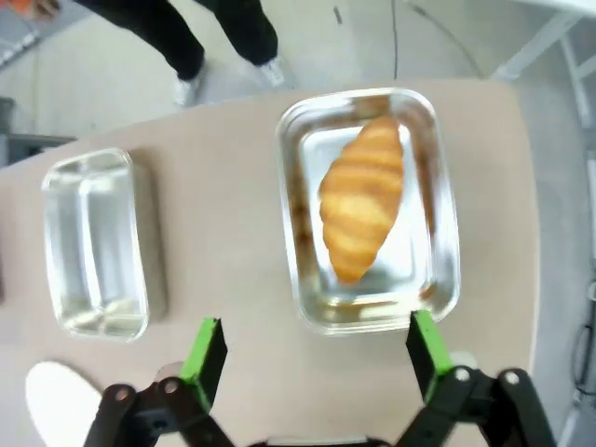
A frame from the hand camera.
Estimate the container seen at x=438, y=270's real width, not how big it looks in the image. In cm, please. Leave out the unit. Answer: 13.1
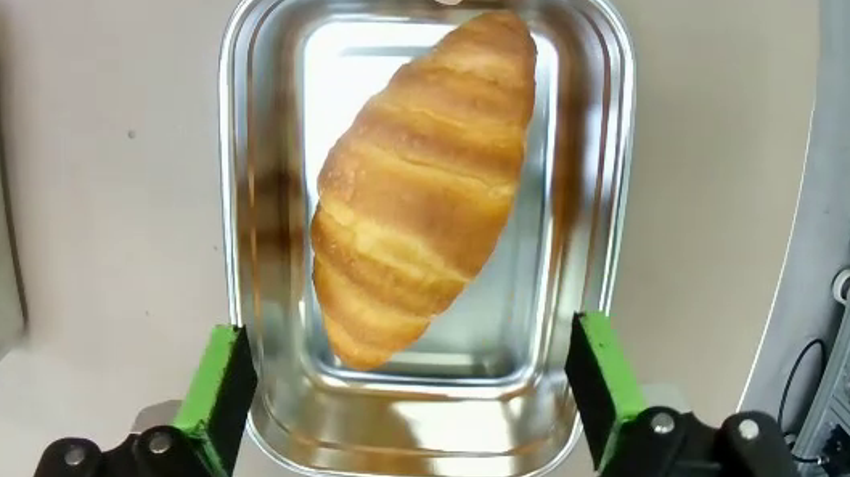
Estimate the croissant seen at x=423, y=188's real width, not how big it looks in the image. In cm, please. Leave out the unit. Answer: 6.3
